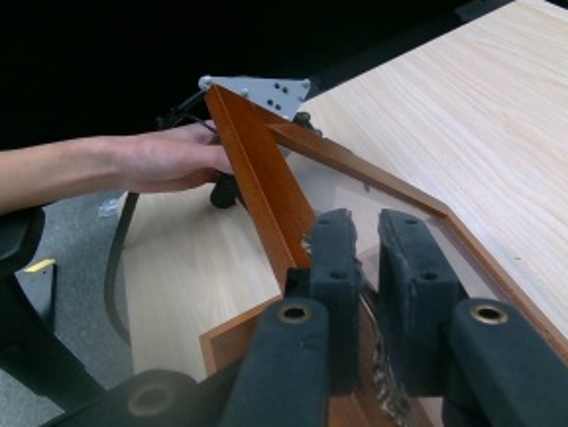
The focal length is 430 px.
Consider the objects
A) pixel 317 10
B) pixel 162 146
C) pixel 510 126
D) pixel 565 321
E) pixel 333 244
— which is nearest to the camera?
pixel 333 244

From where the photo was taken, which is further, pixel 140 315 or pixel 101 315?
pixel 101 315

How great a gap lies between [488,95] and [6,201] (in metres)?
0.48

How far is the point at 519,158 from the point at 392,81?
197mm

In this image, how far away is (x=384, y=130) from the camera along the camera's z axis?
0.47 m

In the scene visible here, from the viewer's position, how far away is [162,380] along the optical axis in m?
0.06

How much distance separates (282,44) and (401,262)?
3.380ft

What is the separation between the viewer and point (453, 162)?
405mm

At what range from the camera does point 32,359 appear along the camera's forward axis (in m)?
0.50

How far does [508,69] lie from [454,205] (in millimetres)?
206

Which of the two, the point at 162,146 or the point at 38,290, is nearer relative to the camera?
the point at 162,146

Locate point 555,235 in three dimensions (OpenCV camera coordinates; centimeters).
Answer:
(21.7, 1.7, 31.9)

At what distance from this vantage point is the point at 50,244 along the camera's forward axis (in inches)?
65.50

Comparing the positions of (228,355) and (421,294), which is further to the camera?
(228,355)

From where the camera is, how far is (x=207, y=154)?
0.36m

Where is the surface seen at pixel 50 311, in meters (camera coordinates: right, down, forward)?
(-0.737, 0.313, 1.428)

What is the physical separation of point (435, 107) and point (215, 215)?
269mm

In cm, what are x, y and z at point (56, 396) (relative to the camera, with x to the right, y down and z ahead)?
(-28.1, 22.8, 55.6)

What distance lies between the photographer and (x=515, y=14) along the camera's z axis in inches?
20.71

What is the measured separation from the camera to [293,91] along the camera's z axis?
13.67 inches

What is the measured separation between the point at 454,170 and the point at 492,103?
0.342 ft

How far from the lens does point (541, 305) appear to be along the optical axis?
29.0cm

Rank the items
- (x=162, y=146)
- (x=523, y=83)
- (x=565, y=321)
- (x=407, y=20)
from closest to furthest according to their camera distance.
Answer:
(x=565, y=321) < (x=162, y=146) < (x=523, y=83) < (x=407, y=20)
